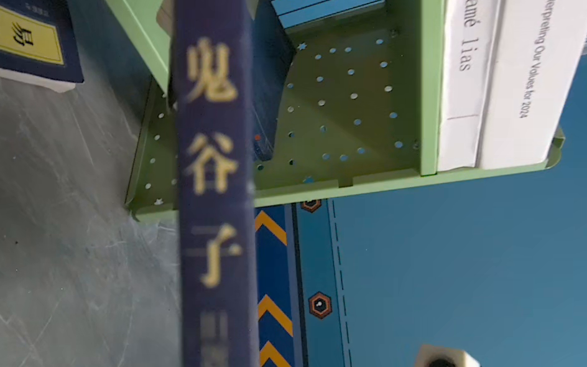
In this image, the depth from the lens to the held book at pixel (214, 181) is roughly 5.2 cm.
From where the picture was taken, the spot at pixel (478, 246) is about 79.7 cm away.
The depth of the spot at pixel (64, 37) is 30.8 cm.
